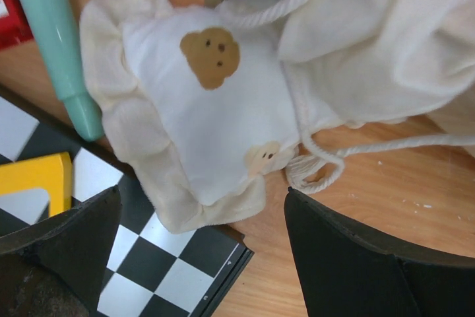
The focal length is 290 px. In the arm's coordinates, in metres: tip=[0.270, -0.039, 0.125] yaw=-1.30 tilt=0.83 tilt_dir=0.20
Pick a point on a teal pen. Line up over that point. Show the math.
Teal pen: pixel (63, 59)
Where the gripper would land: (197, 181)
Gap right in the picture ≈ -0.097 m
Gap up in the picture ≈ 0.086 m
Picture right, in the arm's axes = (cos(yaw), sin(yaw)) = (cos(-1.30), sin(-1.30)) = (0.267, -0.964)
Picture up, in the arm's axes = (-sin(yaw), cos(yaw)) = (0.964, 0.267)
Move = gap right * picture right + gap up * picture up = -0.097 * (0.267, -0.964) + 0.086 * (0.964, 0.267) = (0.057, 0.116) m
Goal = tip + move = (0.270, -0.039) + (0.057, 0.116) = (0.327, 0.077) m
Distance to move = sqrt(0.057^2 + 0.116^2) = 0.129 m
Lined up already (within 0.02 m)? 0.129 >= 0.02, so no
